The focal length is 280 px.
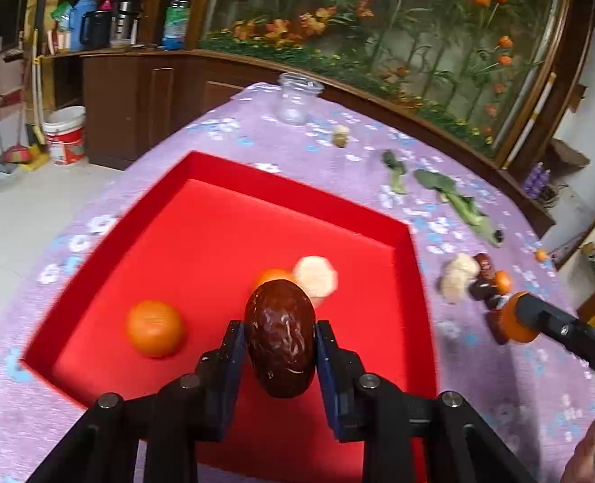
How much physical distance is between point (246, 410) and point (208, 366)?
7.0 cm

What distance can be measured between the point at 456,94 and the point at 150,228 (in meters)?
1.583

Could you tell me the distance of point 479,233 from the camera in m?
0.409

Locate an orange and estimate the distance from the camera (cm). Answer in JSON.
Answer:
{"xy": [154, 327], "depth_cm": 12.5}

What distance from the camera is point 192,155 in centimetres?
24.6

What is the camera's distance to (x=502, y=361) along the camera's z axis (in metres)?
0.216

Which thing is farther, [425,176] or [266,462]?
[425,176]

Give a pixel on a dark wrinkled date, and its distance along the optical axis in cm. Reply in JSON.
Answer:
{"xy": [279, 336], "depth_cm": 9.9}

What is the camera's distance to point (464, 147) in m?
1.229

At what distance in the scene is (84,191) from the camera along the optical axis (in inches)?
45.84

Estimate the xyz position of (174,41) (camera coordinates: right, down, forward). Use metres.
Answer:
(-0.585, -1.006, 1.003)

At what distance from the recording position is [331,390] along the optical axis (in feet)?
0.249

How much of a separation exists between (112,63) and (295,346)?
1.550 meters

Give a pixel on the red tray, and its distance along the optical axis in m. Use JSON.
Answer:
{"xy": [209, 223], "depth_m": 0.227}

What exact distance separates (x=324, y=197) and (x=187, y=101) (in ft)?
4.436

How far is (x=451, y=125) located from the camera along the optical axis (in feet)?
4.062

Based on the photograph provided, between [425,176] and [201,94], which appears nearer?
[425,176]

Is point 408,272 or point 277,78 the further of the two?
point 277,78

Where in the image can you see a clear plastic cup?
(297, 99)

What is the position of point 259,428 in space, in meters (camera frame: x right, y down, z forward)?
(-0.019, 0.102, 0.125)

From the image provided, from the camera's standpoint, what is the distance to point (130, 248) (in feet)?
0.590
